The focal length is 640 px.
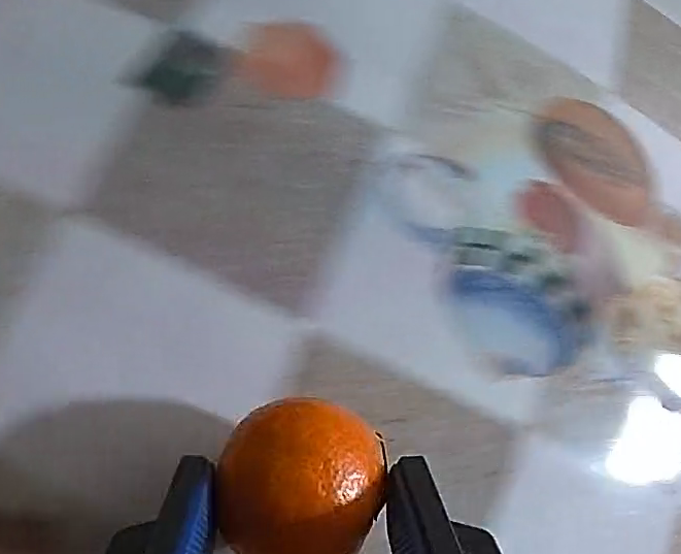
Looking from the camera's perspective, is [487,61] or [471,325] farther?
[487,61]

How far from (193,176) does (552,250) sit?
0.107 metres

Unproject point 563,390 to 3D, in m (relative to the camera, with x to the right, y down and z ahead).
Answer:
(0.065, 0.032, 0.175)

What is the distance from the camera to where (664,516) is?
0.175 m

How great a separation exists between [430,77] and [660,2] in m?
0.136

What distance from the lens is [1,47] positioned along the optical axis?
15.7cm

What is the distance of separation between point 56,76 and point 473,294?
132 millimetres

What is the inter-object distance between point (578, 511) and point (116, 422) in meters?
0.130

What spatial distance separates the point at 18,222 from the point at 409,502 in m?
0.116

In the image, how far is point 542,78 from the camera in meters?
0.202

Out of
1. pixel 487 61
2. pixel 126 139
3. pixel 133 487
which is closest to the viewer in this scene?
pixel 133 487

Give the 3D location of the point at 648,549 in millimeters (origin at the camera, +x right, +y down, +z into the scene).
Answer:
(99, 84, 171)

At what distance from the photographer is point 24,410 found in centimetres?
13.6

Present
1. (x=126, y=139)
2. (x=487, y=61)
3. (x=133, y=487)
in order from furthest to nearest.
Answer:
(x=487, y=61) → (x=126, y=139) → (x=133, y=487)

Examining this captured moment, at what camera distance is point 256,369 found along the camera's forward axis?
0.154 metres

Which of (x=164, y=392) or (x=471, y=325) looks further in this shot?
(x=471, y=325)

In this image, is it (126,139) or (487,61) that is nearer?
(126,139)

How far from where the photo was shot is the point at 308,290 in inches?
6.41

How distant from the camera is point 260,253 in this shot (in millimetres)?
162

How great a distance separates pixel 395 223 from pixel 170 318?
2.59 inches

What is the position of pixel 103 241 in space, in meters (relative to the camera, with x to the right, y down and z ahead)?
(-0.059, -0.009, 0.152)

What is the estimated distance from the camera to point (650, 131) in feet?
0.692

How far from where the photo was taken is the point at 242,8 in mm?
179
